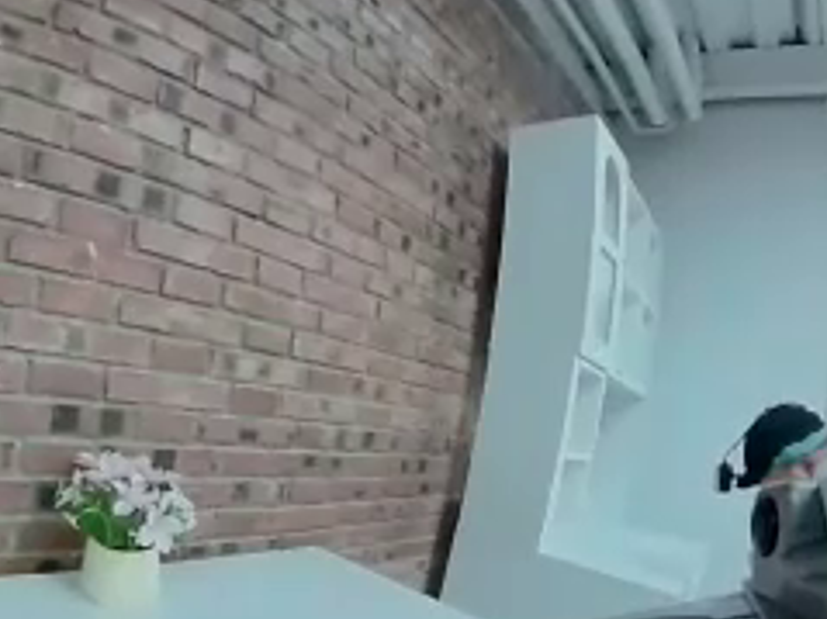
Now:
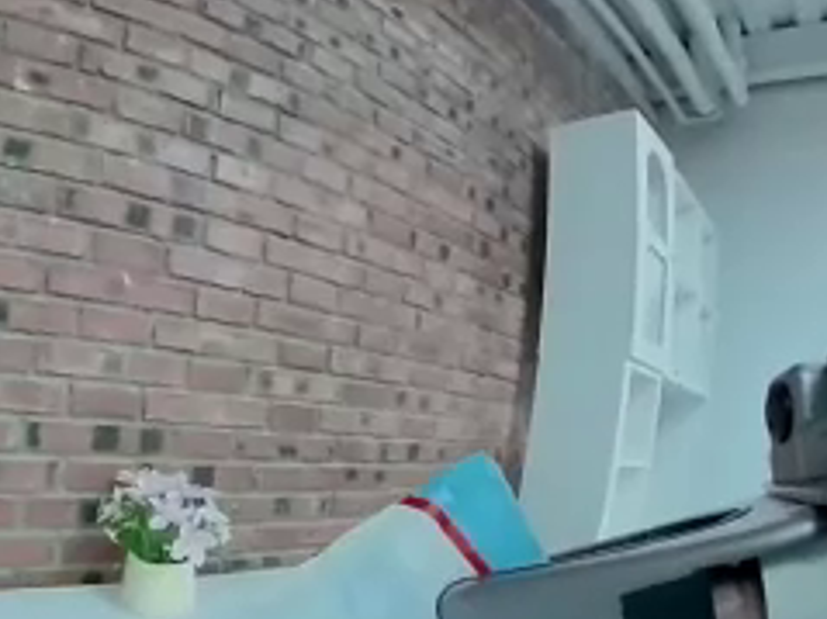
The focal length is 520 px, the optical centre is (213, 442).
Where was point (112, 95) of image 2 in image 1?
[86, 56]
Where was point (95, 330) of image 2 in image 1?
[57, 303]
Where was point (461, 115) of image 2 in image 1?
[429, 109]
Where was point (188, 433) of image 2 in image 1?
[149, 415]
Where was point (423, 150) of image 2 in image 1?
[391, 140]
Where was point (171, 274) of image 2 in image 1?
[138, 249]
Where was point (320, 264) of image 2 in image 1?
[286, 247]
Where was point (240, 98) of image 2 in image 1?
[217, 72]
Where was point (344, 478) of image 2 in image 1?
[302, 465]
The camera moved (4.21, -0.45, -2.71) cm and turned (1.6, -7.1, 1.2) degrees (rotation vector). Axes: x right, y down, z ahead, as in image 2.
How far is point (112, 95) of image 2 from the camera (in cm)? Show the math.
Match in image 1: (86, 56)
Lens distortion: too large to triangulate
Estimated depth: about 69.4 cm
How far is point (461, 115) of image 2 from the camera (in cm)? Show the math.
Match in image 1: (429, 109)
Lens distortion: too large to triangulate
Estimated depth: about 106.8 cm
